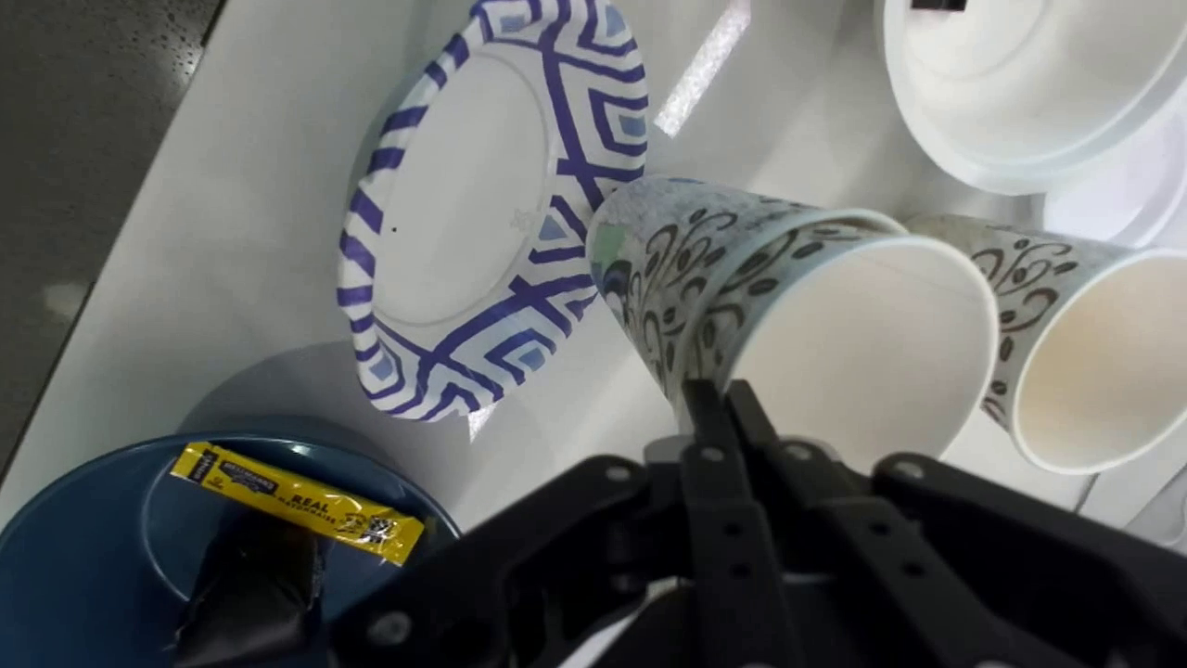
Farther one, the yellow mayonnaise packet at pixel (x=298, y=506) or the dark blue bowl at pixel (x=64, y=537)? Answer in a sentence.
Looking at the yellow mayonnaise packet at pixel (x=298, y=506) and the dark blue bowl at pixel (x=64, y=537), the one further back is the yellow mayonnaise packet.
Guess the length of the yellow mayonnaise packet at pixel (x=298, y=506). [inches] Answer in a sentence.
Based on the photo, the length of the yellow mayonnaise packet at pixel (x=298, y=506) is estimated at 4 inches.
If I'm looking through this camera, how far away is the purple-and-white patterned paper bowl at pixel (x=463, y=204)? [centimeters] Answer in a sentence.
The camera is separated from the purple-and-white patterned paper bowl at pixel (x=463, y=204) by 28 centimeters.
